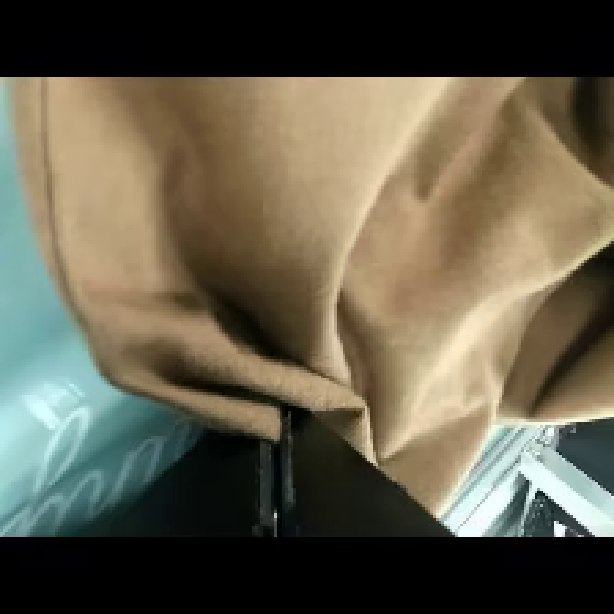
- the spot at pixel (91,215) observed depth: 5.3in
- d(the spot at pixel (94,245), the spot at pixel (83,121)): 1.0in
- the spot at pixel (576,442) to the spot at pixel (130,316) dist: 16.6in
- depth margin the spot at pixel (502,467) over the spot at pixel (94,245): 11.8in
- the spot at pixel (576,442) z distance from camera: 18.7in
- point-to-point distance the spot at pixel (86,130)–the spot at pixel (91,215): 0.7in
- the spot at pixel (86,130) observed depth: 5.0in
